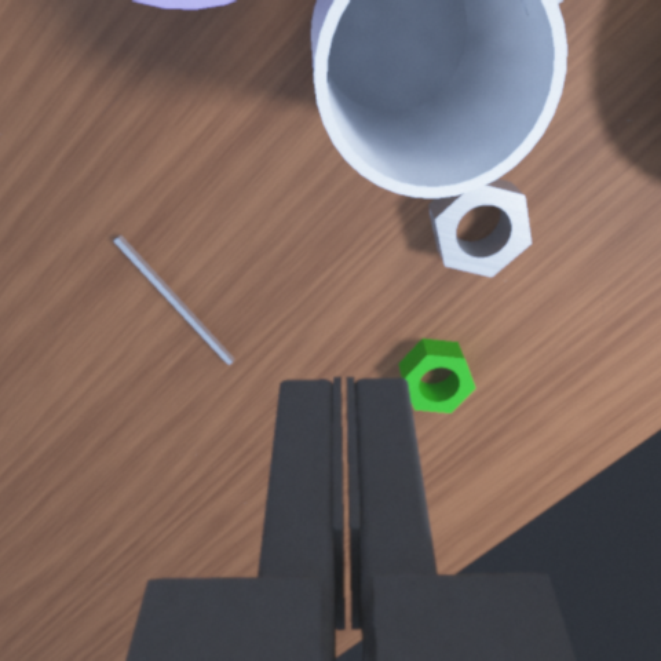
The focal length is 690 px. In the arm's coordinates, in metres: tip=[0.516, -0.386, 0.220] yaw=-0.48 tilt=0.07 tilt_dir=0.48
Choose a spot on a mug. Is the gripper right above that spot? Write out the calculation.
Mug: at (437, 87)
Going straight down, the gripper lands at: (320, 143)
Error right in the image ~ 0.049 m
Error up in the image ~ 0.022 m
Image right, in the arm's axes = (cos(yaw), sin(yaw)) = (cos(-0.48), sin(-0.48)) = (0.887, -0.462)
Image up, in the arm's axes = (-sin(yaw), cos(yaw)) = (0.462, 0.887)
Move = error right * image right + error up * image up = 0.049 * (0.887, -0.462) + 0.022 * (0.462, 0.887) = (0.054, -0.003) m
Goal = tip + move = (0.516, -0.386) + (0.054, -0.003) = (0.570, -0.389) m
Length of the move = sqrt(0.054**2 + (-0.003)**2) = 0.054 m
Lined up (within 0.02 m)? 0.054 >= 0.02, so no
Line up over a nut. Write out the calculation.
Nut: at (490, 245)
Going straight down, the gripper lands at: (320, 143)
Error right in the image ~ 0.075 m
Error up in the image ~ -0.045 m
Image right, in the arm's axes = (cos(yaw), sin(yaw)) = (cos(-0.48), sin(-0.48)) = (0.887, -0.462)
Image up, in the arm's axes = (-sin(yaw), cos(yaw)) = (0.462, 0.887)
Move = error right * image right + error up * image up = 0.075 * (0.887, -0.462) + (-0.045) * (0.462, 0.887) = (0.046, -0.075) m
Goal = tip + move = (0.516, -0.386) + (0.046, -0.075) = (0.562, -0.461) m
Length of the move = sqrt(0.046**2 + (-0.075)**2) = 0.088 m
Lined up already (within 0.02 m)? 0.088 >= 0.02, so no
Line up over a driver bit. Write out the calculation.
Driver bit: at (172, 299)
Going straight down, the gripper lands at: (320, 143)
Error right in the image ~ -0.072 m
Error up in the image ~ -0.070 m
Image right, in the arm's axes = (cos(yaw), sin(yaw)) = (cos(-0.48), sin(-0.48)) = (0.887, -0.462)
Image up, in the arm's axes = (-sin(yaw), cos(yaw)) = (0.462, 0.887)
Move = error right * image right + error up * image up = -0.072 * (0.887, -0.462) + (-0.070) * (0.462, 0.887) = (-0.096, -0.029) m
Goal = tip + move = (0.516, -0.386) + (-0.096, -0.029) = (0.420, -0.415) m
Length of the move = sqrt((-0.096)**2 + (-0.029)**2) = 0.100 m
Lined up already (within 0.02 m)? 0.100 >= 0.02, so no
